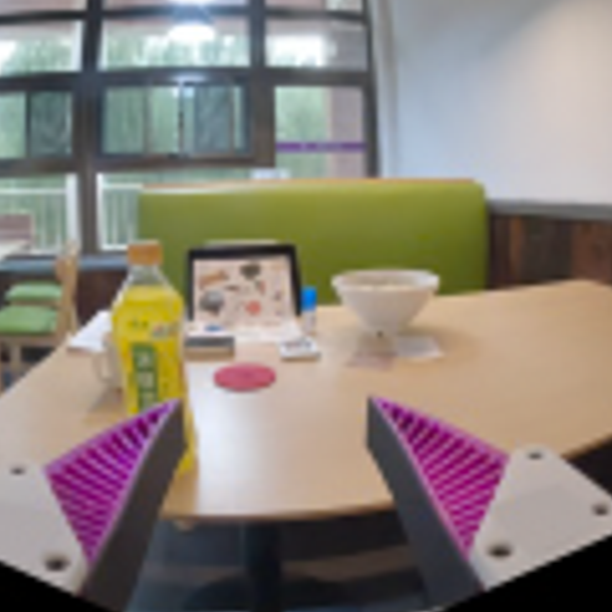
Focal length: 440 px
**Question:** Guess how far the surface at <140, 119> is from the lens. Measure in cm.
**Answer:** approx. 269 cm

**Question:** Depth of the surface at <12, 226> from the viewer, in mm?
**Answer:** approx. 2603 mm

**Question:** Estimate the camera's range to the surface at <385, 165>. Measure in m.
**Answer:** approx. 2.85 m

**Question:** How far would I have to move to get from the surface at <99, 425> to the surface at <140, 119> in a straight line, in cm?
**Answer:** approx. 275 cm

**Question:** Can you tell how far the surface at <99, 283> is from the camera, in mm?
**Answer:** approx. 2631 mm

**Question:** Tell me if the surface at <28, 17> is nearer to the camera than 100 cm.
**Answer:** no

